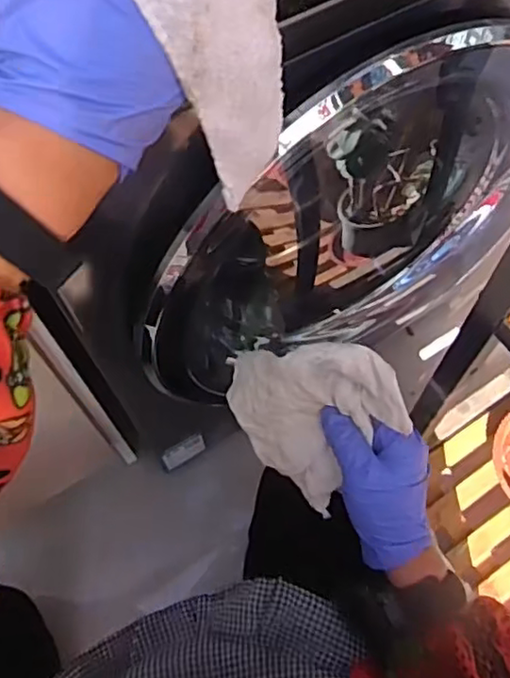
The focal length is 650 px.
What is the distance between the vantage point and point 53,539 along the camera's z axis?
0.99 meters

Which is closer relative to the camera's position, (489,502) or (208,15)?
(208,15)

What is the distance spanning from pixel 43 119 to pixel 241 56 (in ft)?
0.34

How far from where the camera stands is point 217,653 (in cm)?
56.2

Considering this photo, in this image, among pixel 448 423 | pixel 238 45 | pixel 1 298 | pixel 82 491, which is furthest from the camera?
pixel 82 491

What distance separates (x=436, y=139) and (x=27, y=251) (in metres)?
0.59

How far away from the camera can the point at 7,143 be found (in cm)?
27.7

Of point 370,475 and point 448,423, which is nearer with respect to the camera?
point 370,475

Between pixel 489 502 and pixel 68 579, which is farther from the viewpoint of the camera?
pixel 68 579

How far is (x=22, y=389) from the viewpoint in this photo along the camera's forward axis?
11.44 inches

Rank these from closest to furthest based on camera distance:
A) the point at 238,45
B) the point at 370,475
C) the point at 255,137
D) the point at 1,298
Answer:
the point at 1,298 < the point at 238,45 < the point at 255,137 < the point at 370,475

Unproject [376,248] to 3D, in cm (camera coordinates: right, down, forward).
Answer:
(16.8, -12.6, 87.9)

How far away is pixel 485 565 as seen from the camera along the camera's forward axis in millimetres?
832

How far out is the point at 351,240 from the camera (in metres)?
0.86

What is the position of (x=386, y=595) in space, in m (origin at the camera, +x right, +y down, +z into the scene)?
(0.101, 0.196, 0.495)

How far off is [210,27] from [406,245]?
616 millimetres

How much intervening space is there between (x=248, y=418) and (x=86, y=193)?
0.27 meters

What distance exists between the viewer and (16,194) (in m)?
0.28

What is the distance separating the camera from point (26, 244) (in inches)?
11.30

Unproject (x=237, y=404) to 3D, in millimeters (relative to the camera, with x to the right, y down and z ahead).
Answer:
(-14, 52, 521)

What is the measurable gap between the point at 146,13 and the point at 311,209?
0.48 m

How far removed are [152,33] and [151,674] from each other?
515 millimetres

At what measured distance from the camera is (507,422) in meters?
0.89
